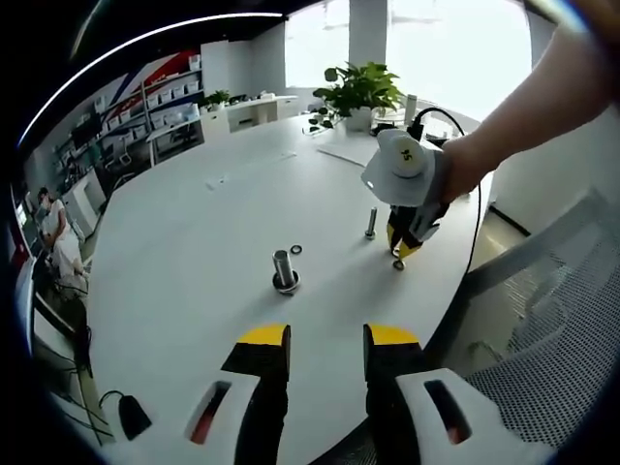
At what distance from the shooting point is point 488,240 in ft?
4.981

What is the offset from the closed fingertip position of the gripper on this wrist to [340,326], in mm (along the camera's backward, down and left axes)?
(-114, 64, -24)

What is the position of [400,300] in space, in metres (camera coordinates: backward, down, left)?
(-0.262, 0.091, -0.108)

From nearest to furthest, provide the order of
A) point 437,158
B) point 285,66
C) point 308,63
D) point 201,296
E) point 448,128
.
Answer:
point 437,158, point 201,296, point 448,128, point 308,63, point 285,66

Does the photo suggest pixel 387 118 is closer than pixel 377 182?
No

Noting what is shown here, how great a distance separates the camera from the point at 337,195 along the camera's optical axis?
453mm

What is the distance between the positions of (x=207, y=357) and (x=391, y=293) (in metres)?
0.266

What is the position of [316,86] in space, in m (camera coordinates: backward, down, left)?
(-3.273, -2.930, 0.136)

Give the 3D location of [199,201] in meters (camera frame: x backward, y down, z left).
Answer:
(-0.452, -0.086, 0.318)

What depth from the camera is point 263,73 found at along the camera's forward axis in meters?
3.854

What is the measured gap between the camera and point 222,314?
0.245 metres

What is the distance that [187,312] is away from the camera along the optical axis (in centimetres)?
24.1

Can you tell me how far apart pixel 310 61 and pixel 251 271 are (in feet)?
14.500

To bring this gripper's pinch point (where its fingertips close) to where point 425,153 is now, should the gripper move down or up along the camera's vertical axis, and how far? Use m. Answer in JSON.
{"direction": "up", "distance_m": 0.124}

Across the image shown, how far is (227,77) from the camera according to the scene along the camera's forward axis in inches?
148.02

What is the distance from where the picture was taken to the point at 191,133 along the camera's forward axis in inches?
126.53

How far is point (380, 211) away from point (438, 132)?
1.115 meters

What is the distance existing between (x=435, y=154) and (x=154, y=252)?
19.90 inches

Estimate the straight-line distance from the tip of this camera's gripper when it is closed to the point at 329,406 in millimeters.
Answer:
140

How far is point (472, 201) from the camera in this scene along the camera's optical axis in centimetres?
46.2

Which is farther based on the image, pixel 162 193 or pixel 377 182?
pixel 162 193

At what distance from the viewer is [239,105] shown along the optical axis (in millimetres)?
2568

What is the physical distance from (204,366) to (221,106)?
3.588 m

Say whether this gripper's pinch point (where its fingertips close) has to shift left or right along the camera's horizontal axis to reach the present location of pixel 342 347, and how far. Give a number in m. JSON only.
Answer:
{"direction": "right", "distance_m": 0.026}

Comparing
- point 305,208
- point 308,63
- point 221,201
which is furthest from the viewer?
point 308,63

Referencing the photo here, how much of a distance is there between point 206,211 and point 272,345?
1.401 ft

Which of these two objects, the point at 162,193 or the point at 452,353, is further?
the point at 162,193
